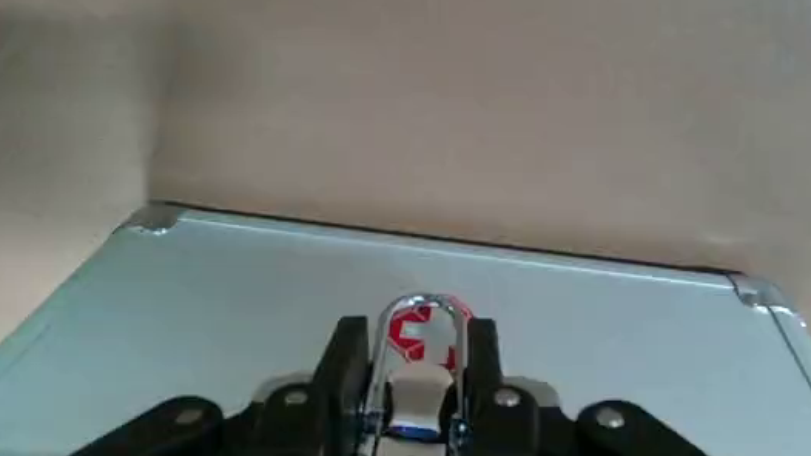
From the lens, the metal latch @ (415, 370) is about fifteen centimetres away.
